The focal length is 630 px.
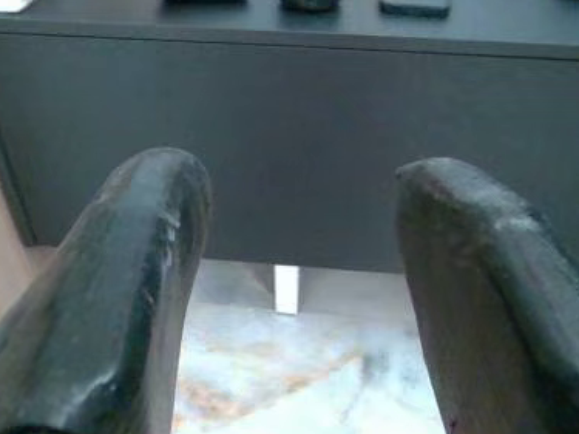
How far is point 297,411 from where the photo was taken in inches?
37.96

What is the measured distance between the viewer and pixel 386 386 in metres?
1.00

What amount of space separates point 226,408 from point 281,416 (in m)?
0.09

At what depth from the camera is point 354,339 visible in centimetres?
106.8

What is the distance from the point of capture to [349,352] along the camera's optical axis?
1046 mm

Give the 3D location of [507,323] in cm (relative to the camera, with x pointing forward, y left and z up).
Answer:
(6.3, -2.2, -1.1)

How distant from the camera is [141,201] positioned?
0.07 metres

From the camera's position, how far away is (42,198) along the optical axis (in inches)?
32.61

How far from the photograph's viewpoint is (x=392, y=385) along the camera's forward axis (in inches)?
39.36

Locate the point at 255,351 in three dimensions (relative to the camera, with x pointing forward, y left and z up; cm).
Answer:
(104.2, 5.9, -22.2)

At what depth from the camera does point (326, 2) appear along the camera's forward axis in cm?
68.0

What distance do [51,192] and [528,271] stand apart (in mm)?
831

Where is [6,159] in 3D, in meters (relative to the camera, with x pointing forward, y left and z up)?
(0.786, 0.363, 0.073)

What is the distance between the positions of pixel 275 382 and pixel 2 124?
21.91 inches

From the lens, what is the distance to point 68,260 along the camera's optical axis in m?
0.07

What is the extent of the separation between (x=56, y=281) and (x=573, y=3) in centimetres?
77.7
